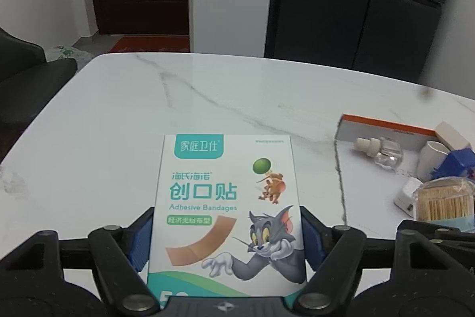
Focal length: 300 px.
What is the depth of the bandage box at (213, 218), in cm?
13.5
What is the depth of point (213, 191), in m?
0.14
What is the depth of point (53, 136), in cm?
42.6
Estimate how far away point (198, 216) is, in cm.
13.0
